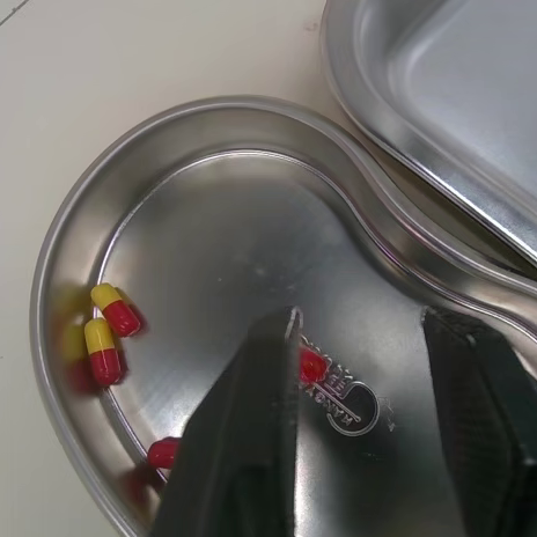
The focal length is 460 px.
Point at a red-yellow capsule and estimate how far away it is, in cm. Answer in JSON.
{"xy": [98, 340], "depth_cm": 13.4}
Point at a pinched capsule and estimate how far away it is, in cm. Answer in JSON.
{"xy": [122, 318], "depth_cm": 13.7}
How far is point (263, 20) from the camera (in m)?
0.17
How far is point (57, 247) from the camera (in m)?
0.13
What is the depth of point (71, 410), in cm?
12.0
